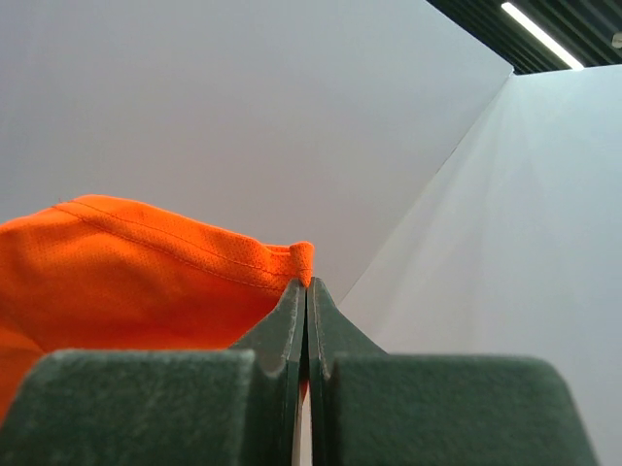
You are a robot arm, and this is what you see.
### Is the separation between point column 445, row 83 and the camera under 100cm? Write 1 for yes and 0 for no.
1

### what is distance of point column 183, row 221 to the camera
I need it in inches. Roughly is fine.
6in.

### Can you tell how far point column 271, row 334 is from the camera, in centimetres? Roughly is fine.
9cm.

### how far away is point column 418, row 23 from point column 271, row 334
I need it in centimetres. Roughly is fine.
84cm.

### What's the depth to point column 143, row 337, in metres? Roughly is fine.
0.16m.

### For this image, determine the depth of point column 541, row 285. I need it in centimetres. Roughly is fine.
46cm.

